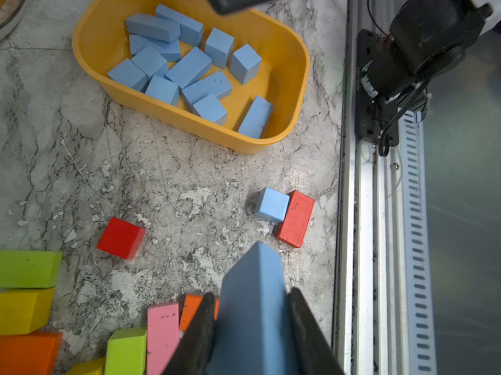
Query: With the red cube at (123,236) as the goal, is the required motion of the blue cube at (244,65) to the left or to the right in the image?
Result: left
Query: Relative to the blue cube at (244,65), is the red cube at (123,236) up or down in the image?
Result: down
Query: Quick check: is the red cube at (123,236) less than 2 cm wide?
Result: no
